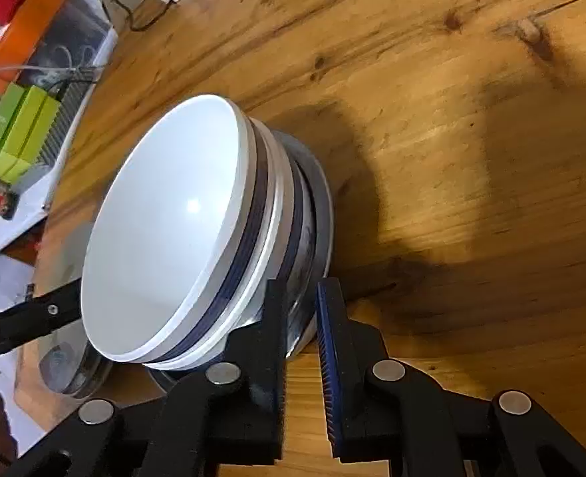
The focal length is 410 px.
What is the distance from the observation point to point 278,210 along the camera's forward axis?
5.14 inches

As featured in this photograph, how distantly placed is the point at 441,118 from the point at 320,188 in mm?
70

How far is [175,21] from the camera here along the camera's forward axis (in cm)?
47.0

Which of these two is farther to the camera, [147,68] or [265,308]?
[147,68]

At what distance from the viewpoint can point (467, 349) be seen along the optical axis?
13.4 centimetres

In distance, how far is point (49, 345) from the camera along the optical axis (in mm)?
319

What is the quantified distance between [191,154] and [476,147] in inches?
4.93

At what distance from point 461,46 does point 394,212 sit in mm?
91

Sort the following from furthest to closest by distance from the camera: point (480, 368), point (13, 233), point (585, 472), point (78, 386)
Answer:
point (13, 233) > point (78, 386) > point (480, 368) > point (585, 472)

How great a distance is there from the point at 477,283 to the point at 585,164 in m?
0.061

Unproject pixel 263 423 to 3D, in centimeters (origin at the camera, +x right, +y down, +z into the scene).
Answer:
(-0.5, 3.5, 7.1)

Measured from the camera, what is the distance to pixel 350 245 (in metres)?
0.183

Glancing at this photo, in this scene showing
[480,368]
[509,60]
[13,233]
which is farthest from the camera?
[13,233]

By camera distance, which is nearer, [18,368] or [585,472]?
[585,472]

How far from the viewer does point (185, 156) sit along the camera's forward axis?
0.590 feet

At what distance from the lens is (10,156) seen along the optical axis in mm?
627

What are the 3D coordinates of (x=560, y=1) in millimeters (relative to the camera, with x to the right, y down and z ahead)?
(129, -108, 140)

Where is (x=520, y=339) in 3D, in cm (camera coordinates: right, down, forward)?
(7.7, 3.7, 12.2)

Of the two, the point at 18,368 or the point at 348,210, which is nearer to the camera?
the point at 348,210

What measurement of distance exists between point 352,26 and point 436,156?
12.0 centimetres

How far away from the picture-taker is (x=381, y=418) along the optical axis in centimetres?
7.2

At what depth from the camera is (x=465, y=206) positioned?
0.152 meters

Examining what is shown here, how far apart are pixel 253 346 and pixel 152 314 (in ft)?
0.314
